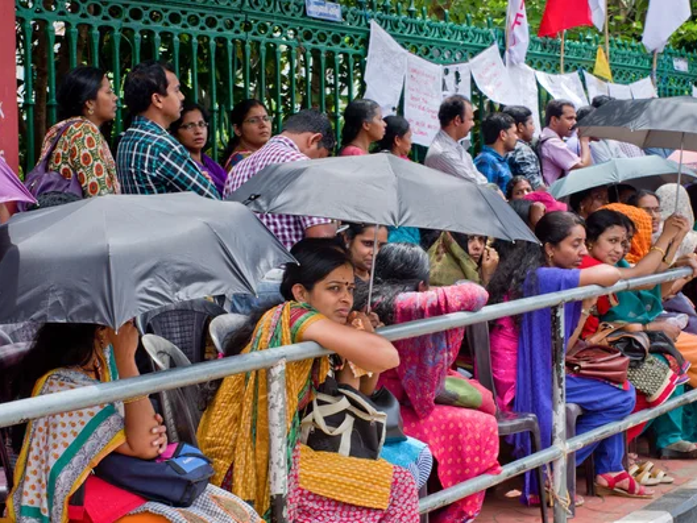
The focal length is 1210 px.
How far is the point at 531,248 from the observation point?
5.62m

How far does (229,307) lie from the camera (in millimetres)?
5248

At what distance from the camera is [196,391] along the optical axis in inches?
158

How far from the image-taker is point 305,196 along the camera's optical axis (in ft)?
13.5

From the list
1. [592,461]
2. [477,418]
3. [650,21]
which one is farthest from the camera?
[650,21]

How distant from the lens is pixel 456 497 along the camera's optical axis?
444 cm

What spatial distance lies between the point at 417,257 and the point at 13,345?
1783 mm

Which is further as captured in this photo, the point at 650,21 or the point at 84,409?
the point at 650,21

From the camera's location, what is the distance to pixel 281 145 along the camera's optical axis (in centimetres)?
559

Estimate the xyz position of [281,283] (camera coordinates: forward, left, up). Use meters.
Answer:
(4.42, 0.25, -0.08)

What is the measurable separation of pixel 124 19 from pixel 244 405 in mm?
3423

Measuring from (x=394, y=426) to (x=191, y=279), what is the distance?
1469 millimetres

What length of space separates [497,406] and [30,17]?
10.0ft

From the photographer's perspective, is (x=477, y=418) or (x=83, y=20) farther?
(x=83, y=20)

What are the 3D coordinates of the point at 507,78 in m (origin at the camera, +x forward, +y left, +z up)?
(9.62, -1.27, 1.46)

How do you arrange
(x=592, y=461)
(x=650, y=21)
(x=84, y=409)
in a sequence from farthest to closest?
(x=650, y=21), (x=592, y=461), (x=84, y=409)

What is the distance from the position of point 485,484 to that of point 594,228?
6.60 ft

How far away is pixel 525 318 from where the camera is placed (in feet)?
17.6

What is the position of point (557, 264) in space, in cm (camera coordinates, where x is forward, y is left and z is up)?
(575, -100, -1)

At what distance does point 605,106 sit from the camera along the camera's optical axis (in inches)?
282

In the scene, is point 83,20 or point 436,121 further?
point 436,121

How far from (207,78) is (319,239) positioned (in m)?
3.34

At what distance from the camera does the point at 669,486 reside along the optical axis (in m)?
6.07
